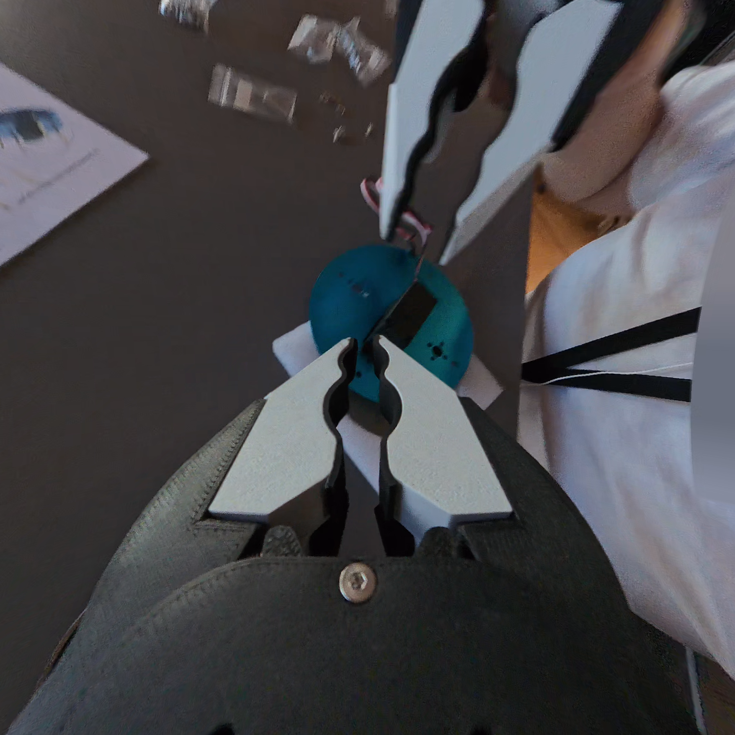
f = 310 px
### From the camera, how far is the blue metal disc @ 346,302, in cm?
20.4 centimeters

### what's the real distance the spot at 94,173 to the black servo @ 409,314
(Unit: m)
0.218 meters

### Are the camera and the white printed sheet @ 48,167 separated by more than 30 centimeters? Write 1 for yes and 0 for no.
0

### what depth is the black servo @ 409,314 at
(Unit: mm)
180 millimeters

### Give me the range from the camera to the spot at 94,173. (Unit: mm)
195 millimeters

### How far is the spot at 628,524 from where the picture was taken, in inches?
8.7 inches

